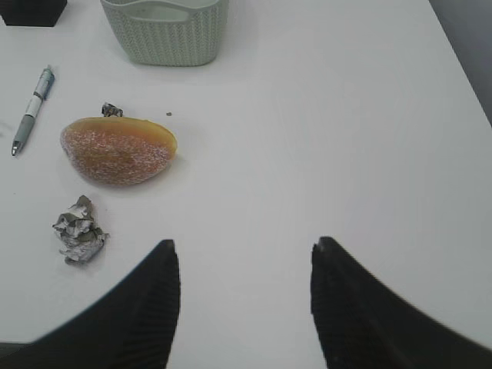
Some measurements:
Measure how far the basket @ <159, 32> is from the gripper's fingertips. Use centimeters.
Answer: Distance is 39.9cm.
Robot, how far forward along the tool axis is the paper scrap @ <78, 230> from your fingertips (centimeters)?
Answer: Still 19.3cm.
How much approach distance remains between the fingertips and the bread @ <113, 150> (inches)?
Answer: I'd say 9.1in.
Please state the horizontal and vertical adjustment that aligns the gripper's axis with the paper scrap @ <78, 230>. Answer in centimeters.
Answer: Move 14.6cm left and 11.7cm down.
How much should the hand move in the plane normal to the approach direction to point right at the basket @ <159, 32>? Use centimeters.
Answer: You'd move 9.4cm left and 3.6cm up.
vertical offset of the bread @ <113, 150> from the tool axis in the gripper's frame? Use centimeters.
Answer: You'd move 5.5cm down.
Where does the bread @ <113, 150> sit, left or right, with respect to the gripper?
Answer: Left for the bread @ <113, 150>.
